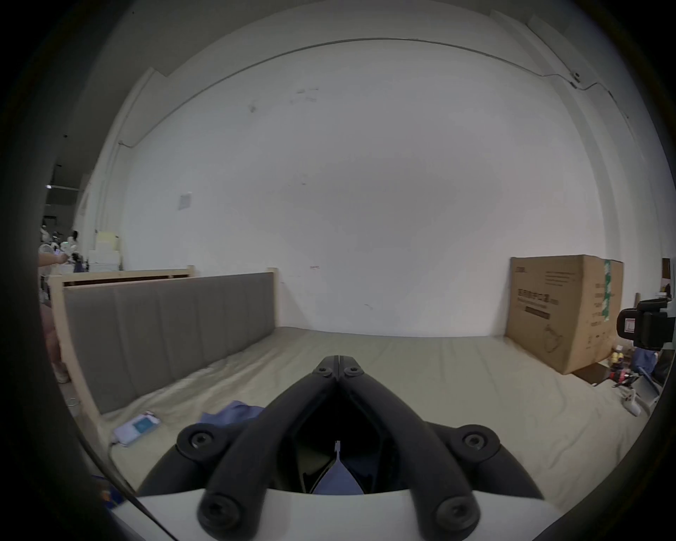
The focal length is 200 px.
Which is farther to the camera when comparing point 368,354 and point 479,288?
point 479,288

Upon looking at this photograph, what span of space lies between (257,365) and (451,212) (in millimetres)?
1288

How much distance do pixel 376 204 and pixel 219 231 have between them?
1188 mm

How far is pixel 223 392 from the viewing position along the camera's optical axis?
49.5 centimetres

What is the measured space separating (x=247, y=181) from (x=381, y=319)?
1.36 m

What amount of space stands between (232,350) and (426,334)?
3.480 feet

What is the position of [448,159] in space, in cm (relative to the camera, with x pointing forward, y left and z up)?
(102.2, -70.2, 71.3)

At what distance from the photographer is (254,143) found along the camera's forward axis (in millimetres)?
1298

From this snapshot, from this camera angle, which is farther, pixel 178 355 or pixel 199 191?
pixel 199 191

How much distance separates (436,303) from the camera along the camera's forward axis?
1.08m

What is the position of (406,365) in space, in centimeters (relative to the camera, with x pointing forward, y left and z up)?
(74.9, -28.4, -39.4)

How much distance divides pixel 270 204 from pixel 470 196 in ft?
4.29

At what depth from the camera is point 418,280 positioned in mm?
1097

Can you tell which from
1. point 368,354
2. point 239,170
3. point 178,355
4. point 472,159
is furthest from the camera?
point 239,170

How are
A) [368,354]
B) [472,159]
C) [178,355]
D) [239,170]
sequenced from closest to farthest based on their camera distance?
[178,355] < [368,354] < [472,159] < [239,170]

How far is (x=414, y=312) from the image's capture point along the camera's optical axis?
43.50 inches

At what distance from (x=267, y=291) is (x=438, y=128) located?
61.77 inches

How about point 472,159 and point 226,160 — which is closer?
point 472,159

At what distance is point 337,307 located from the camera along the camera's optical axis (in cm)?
120.3

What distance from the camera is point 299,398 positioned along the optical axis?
0.07 meters

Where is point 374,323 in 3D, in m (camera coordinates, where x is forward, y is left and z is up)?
(1.157, -0.217, -0.315)

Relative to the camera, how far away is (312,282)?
123.2 centimetres

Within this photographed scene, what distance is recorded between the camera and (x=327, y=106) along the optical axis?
1170 mm
